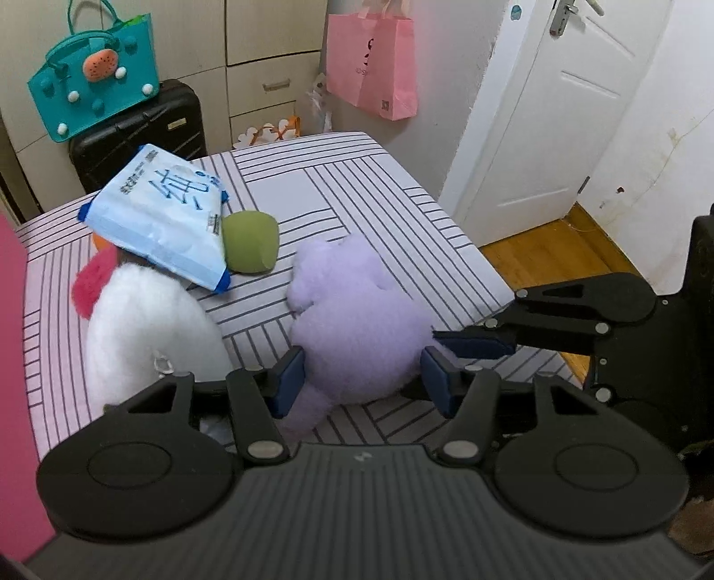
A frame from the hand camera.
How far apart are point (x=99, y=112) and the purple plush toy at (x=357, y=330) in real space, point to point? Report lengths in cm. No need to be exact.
78 centimeters

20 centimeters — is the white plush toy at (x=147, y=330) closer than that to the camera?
yep

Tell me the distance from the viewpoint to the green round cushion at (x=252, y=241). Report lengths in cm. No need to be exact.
19 centimeters

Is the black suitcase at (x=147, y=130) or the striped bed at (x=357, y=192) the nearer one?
the striped bed

